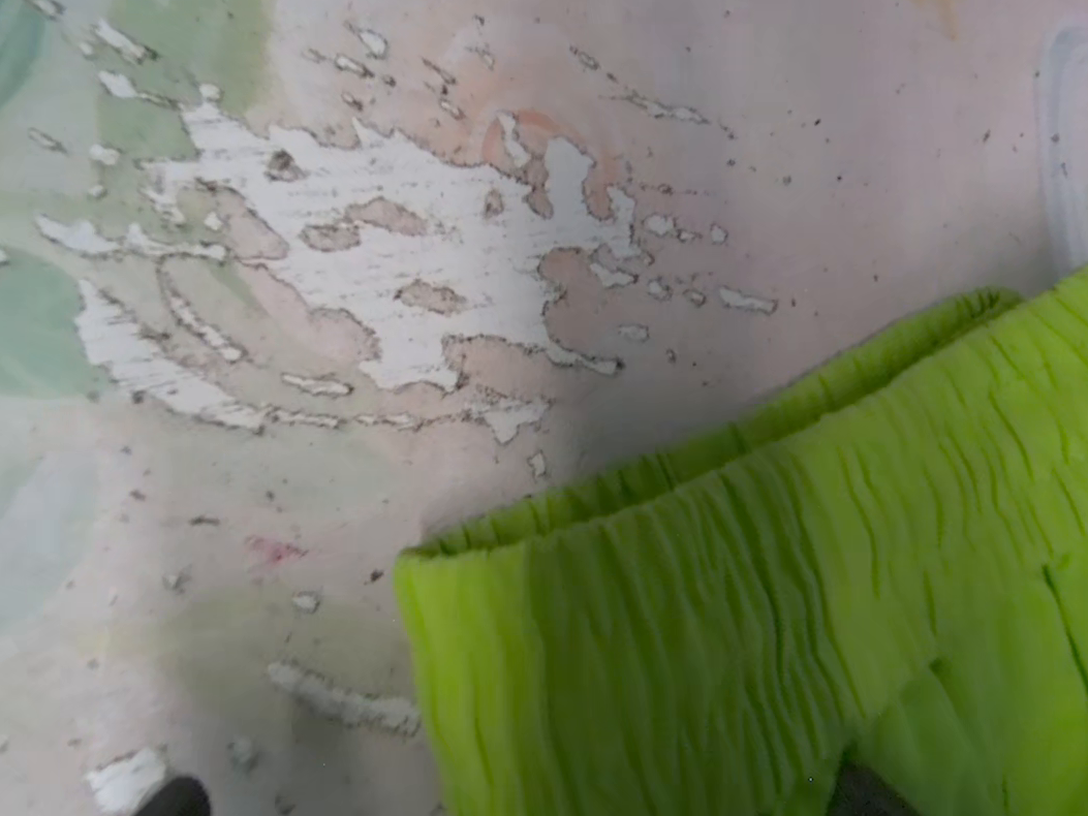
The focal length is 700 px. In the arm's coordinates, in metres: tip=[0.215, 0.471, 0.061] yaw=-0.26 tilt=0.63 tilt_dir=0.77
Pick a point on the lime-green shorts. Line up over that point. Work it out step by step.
Lime-green shorts: at (947, 597)
Where the gripper would land: (444, 730)
Error right in the image ≈ 0.101 m
Error up in the image ≈ 0.016 m
Image right, in the arm's axes = (cos(yaw), sin(yaw)) = (cos(-0.26), sin(-0.26)) = (0.966, -0.257)
Image up, in the arm's axes = (-sin(yaw), cos(yaw)) = (0.257, 0.966)
Move = error right · image right + error up · image up = 0.101 · (0.966, -0.257) + 0.016 · (0.257, 0.966) = (0.102, -0.011) m
Goal = tip + move = (0.215, 0.471) + (0.102, -0.011) = (0.317, 0.460) m
Length of the move = √(0.102² + (-0.011)²) = 0.103 m
Lined up before moving (within 0.02 m)? 0.103 ≥ 0.02, so no
